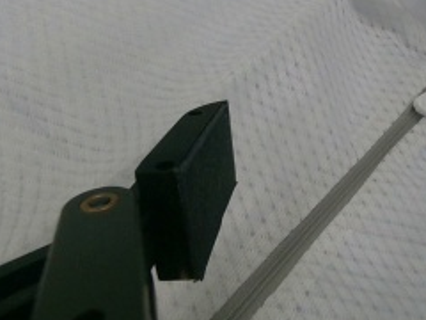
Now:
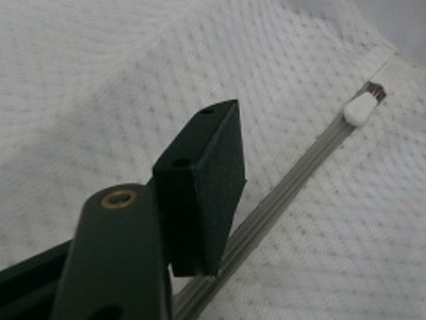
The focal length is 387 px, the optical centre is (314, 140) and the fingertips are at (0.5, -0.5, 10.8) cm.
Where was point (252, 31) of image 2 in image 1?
[340, 39]
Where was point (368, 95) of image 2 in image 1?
out of view
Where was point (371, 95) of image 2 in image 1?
out of view
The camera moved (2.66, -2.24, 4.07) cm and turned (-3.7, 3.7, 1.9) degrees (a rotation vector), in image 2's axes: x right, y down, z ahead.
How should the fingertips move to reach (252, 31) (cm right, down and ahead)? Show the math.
Same point in image 1: (340, 39)
Lens distortion: small
Without the rotation = (340, 39) rotated by (3.7, -3.7, -1.9) degrees = (311, 12)
Disparity in x = 311 - 252 = 59 px
Pixels from centre = 311 - 314 = -3 px
Depth = (focal length × move right - pixels from centre × move ahead) / disparity = (387 × 2.66 - (-3) × 4.07) / 59 = (1029.42 - (-12.21)) / 59 = 1041.63 / 59 = 17.7 cm
Right of the camera = (x - centre x) × depth / focal length = (252 - 314) × 17.7 / 387 = -2.8 cm
Down from the camera = (y - centre y) × depth / focal length = (31 - 140) × 17.7 / 387 = -5.0 cm
Offset = (right, down, depth) - fingertips = (-2.8, -5.0, 17.7) - (0.5, -0.5, 10.8) = (-3.3, -4.5, 6.9) cm
Would the fingertips close on that exact spot? no
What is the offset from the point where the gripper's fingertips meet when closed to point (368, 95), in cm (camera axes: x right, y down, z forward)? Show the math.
Same point in image 1: out of view, so can't triangulate
Depth ≈ 17.8 cm
Right of the camera = (x - centre x) × depth / focal length = (368 - 314) × 17.8 / 387 = 2.5 cm
Down from the camera = (y - centre y) × depth / focal length = (95 - 140) × 17.8 / 387 = -2.1 cm
Offset = (right, down, depth) - fingertips = (2.5, -2.1, 17.8) - (0.5, -0.5, 10.8) = (2.0, -1.6, 7.0) cm
Would the fingertips close on that exact spot? no
